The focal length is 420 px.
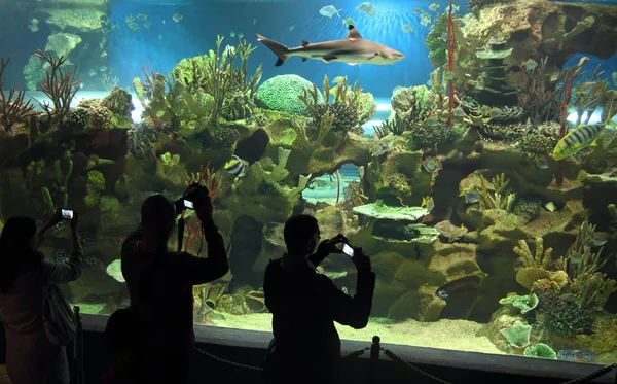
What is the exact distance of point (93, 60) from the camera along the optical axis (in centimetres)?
2444

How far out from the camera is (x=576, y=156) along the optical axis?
24.0ft

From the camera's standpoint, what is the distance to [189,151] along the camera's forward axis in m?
7.29

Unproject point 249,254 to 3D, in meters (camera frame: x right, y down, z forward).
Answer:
(-1.14, 1.21, 8.02)

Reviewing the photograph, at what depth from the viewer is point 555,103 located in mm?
7945

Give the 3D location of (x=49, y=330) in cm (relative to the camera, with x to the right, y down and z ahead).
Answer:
(-154, 83, 248)

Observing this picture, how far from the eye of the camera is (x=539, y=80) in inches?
314

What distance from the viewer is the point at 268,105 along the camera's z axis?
327 inches

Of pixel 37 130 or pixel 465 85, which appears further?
pixel 465 85

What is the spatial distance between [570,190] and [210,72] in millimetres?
6831

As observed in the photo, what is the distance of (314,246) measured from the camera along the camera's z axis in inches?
80.9

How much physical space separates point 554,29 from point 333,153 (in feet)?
16.8

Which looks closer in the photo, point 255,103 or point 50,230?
point 50,230

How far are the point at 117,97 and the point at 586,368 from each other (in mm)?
7195

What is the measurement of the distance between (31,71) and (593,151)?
26.8m

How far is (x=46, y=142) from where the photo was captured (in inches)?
271

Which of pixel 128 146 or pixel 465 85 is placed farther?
pixel 465 85

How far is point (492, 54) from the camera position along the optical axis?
312 inches

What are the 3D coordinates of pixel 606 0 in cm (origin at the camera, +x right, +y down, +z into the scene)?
(932, -599, 1305)

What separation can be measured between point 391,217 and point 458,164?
2.08 meters

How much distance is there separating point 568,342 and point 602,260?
1909 mm
